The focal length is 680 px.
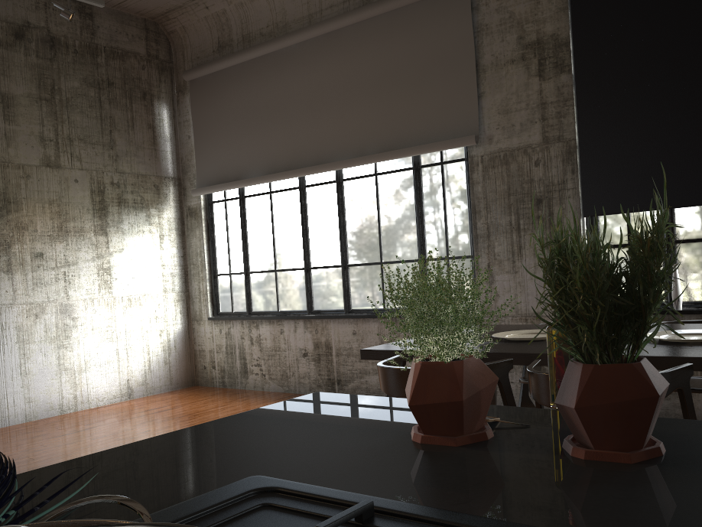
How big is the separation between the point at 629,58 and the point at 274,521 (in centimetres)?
633

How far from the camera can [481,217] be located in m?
7.01

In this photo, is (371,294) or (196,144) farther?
(196,144)

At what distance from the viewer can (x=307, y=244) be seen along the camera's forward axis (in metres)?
8.63

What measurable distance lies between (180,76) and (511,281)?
19.2 ft

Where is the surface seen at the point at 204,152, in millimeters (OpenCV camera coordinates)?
(-2054, -1554, 9590)

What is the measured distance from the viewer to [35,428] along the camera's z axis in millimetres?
7560

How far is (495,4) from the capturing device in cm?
686

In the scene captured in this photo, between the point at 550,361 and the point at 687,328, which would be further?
the point at 687,328

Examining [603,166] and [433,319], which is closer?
[433,319]

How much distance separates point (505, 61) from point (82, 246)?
5.59 meters

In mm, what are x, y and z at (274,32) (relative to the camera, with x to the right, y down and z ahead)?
(-968, -2940, 8734)

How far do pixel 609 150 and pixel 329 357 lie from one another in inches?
159

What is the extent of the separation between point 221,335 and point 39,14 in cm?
465

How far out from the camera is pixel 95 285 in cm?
878

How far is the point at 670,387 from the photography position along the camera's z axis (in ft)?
9.74

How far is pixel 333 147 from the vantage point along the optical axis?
815 centimetres

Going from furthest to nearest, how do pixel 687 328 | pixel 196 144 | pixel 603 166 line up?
1. pixel 196 144
2. pixel 603 166
3. pixel 687 328

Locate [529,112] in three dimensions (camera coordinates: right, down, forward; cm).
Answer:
(175, -148, 666)

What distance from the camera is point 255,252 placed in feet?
30.3

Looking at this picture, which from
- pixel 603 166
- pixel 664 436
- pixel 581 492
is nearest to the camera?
pixel 581 492

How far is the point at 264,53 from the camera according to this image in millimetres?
8716

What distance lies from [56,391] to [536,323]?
5744 mm
